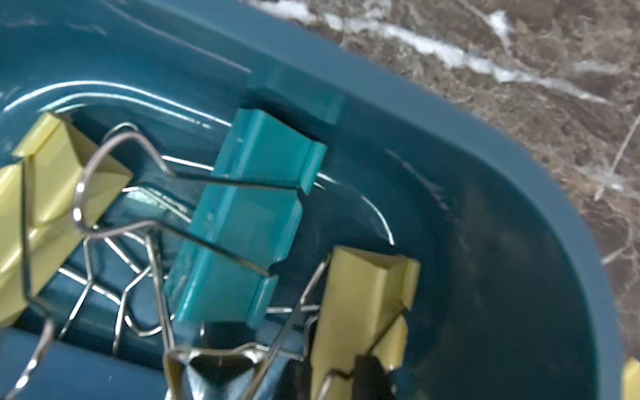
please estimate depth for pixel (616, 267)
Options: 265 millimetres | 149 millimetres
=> 149 millimetres
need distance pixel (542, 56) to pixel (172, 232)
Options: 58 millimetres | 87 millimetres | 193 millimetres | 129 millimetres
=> 129 millimetres
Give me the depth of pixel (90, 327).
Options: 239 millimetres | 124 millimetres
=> 124 millimetres
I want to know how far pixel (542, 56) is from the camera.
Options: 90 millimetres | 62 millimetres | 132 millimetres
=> 132 millimetres
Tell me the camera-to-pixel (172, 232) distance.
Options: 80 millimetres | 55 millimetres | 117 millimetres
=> 117 millimetres
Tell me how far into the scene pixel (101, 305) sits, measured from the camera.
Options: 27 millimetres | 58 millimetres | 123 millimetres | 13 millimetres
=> 123 millimetres
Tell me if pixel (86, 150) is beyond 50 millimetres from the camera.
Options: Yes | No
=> Yes
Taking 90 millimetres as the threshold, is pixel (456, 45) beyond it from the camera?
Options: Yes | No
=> Yes
